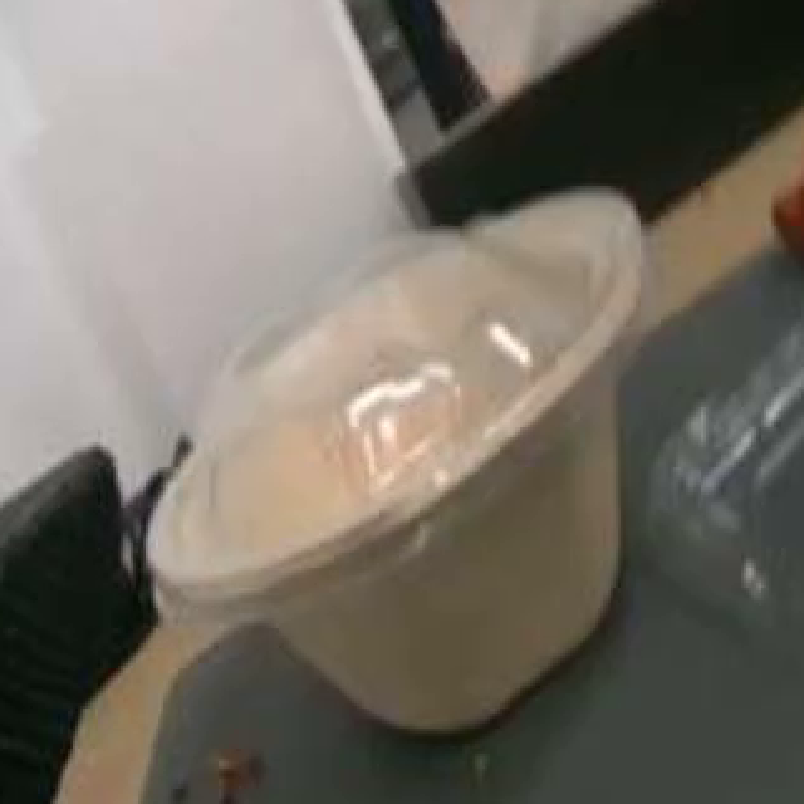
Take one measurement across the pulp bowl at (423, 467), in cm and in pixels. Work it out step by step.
True size ≈ 14.0 cm
Endpoints: (323, 677), (554, 197)
Apparent size = sqrt((554 - 323)^2 + (677 - 197)^2) = 533 px
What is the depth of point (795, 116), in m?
0.62
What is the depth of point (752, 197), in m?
0.55
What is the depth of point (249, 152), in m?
0.64
